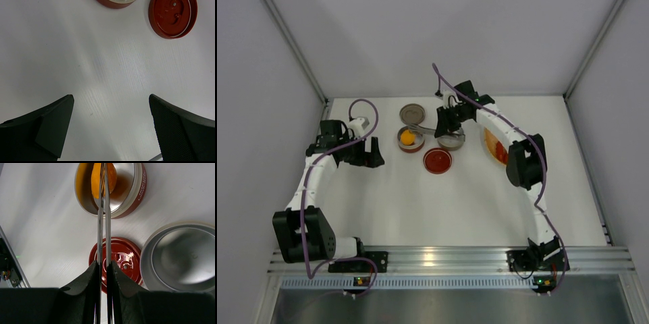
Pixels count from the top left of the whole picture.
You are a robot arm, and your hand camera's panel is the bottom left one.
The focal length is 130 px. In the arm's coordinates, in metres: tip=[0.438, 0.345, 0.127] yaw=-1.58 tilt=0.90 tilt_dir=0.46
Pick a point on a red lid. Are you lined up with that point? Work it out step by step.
Red lid: at (126, 260)
Spot straight below the gripper: (132, 251)
Gap right in the picture ≈ -0.012 m
Gap up in the picture ≈ -0.018 m
Picture right, in the arm's axes = (cos(yaw), sin(yaw)) = (cos(-1.58), sin(-1.58)) = (-0.009, -1.000)
Picture up, in the arm's axes = (-sin(yaw), cos(yaw)) = (1.000, -0.009)
Move = gap right · picture right + gap up · picture up = -0.012 · (-0.009, -1.000) + (-0.018) · (1.000, -0.009) = (-0.018, 0.012) m
Goal = tip + move = (0.438, 0.345) + (-0.018, 0.012) = (0.420, 0.357) m
Length of the move = √((-0.018)² + 0.012²) = 0.022 m
Lined up (within 0.02 m)? 0.022 ≥ 0.02, so no
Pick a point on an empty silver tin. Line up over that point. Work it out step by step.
Empty silver tin: at (181, 257)
Spot straight below the gripper: (132, 251)
Gap right in the picture ≈ 0.077 m
Gap up in the picture ≈ -0.002 m
Picture right, in the arm's axes = (cos(yaw), sin(yaw)) = (cos(-1.58), sin(-1.58)) = (-0.009, -1.000)
Picture up, in the arm's axes = (-sin(yaw), cos(yaw)) = (1.000, -0.009)
Move = gap right · picture right + gap up · picture up = 0.077 · (-0.009, -1.000) + (-0.002) · (1.000, -0.009) = (-0.003, -0.077) m
Goal = tip + move = (0.438, 0.345) + (-0.003, -0.077) = (0.435, 0.268) m
Length of the move = √((-0.003)² + (-0.077)²) = 0.077 m
Lined up to begin with (within 0.02 m)? 0.077 ≥ 0.02, so no
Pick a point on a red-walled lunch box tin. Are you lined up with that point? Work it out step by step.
Red-walled lunch box tin: at (137, 195)
Spot straight below the gripper: (132, 251)
Gap right in the picture ≈ 0.017 m
Gap up in the picture ≈ 0.087 m
Picture right, in the arm's axes = (cos(yaw), sin(yaw)) = (cos(-1.58), sin(-1.58)) = (-0.009, -1.000)
Picture up, in the arm's axes = (-sin(yaw), cos(yaw)) = (1.000, -0.009)
Move = gap right · picture right + gap up · picture up = 0.017 · (-0.009, -1.000) + 0.087 · (1.000, -0.009) = (0.087, -0.018) m
Goal = tip + move = (0.438, 0.345) + (0.087, -0.018) = (0.525, 0.327) m
Length of the move = √(0.087² + (-0.018)²) = 0.089 m
Lined up (within 0.02 m)? 0.089 ≥ 0.02, so no
